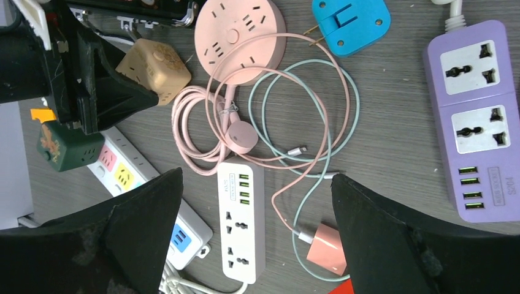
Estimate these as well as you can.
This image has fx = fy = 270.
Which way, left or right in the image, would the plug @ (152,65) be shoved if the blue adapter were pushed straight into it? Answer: Left
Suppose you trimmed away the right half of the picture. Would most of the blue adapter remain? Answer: No
